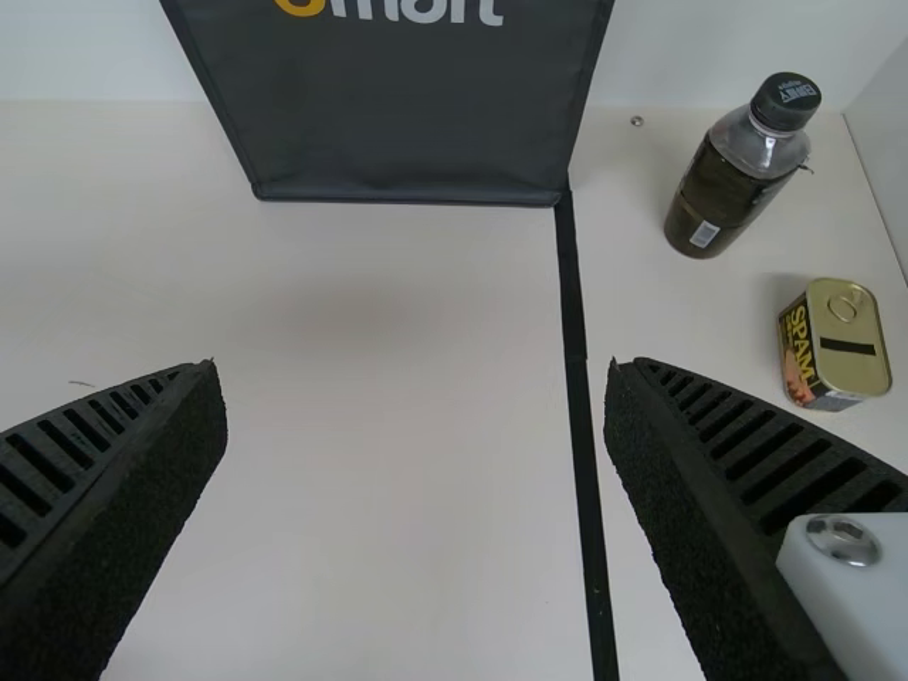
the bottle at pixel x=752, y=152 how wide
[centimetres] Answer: The breadth of the bottle at pixel x=752, y=152 is about 7.1 centimetres.
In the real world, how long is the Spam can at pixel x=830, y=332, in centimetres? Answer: The physical length of the Spam can at pixel x=830, y=332 comes to roughly 10.6 centimetres.
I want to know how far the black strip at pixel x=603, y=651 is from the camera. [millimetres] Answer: From where the picture was taken, the black strip at pixel x=603, y=651 is about 380 millimetres away.
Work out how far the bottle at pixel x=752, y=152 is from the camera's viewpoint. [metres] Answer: In this image, the depth of the bottle at pixel x=752, y=152 is roughly 0.412 metres.
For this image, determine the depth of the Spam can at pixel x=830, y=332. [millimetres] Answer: The Spam can at pixel x=830, y=332 appears at a camera distance of 436 millimetres.
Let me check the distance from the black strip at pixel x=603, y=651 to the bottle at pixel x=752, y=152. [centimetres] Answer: Taking depth into account, the black strip at pixel x=603, y=651 and the bottle at pixel x=752, y=152 are 37.5 centimetres apart.
